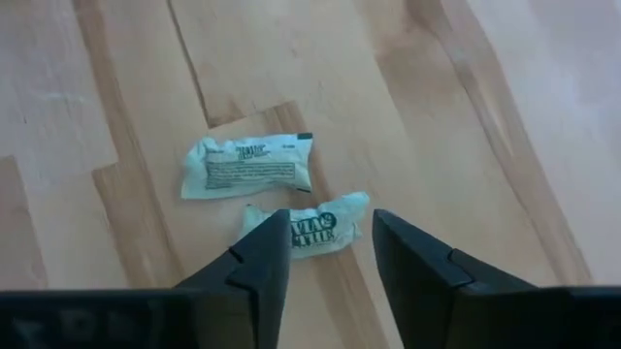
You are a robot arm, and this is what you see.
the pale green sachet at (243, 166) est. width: 1 inch
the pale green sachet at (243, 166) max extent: 2 inches
